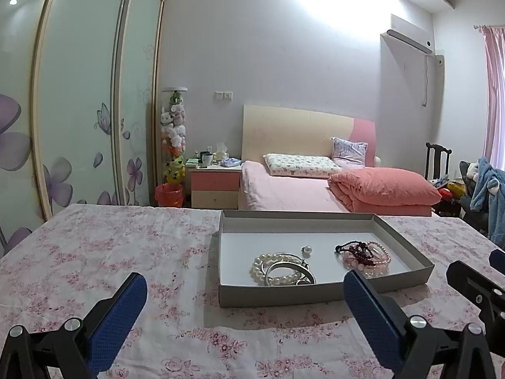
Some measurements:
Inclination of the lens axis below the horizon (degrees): 17
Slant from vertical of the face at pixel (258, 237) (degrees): 87
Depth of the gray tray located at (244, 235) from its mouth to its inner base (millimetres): 30
